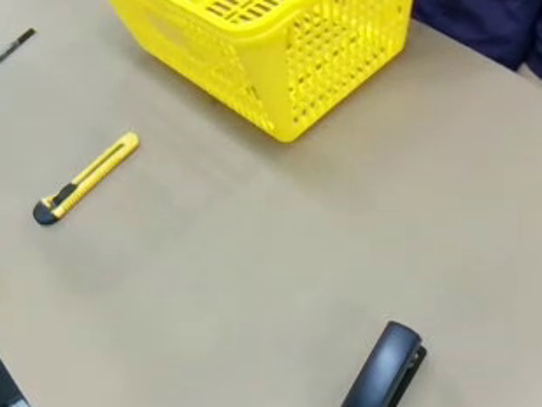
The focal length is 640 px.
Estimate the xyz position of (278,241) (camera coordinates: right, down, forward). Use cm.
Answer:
(0.7, 3.5, 59.6)

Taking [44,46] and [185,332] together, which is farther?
[44,46]

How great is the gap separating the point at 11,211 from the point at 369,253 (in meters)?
0.407

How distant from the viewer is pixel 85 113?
755 mm

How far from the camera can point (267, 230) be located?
604 millimetres

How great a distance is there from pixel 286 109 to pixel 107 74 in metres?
0.299

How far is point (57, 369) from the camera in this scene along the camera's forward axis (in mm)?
563

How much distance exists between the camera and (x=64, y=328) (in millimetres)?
587

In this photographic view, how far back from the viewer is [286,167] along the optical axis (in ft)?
2.112

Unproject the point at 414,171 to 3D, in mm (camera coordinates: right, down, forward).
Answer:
(140, -33, 610)

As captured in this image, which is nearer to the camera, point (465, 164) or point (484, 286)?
point (484, 286)

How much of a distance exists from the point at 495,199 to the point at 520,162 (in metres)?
0.052

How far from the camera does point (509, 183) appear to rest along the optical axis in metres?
0.581

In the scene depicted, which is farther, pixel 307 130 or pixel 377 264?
pixel 307 130

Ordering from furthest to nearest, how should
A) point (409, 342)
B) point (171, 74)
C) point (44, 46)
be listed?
point (44, 46) → point (171, 74) → point (409, 342)

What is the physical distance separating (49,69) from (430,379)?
2.087ft

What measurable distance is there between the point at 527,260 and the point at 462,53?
270 millimetres

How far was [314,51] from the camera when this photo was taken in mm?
567

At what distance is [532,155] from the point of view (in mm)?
595

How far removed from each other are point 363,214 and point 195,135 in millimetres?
215

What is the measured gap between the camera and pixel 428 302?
532 millimetres

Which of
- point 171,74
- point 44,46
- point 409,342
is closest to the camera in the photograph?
point 409,342

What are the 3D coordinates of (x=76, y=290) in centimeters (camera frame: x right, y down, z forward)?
(-19.4, 8.5, 61.0)
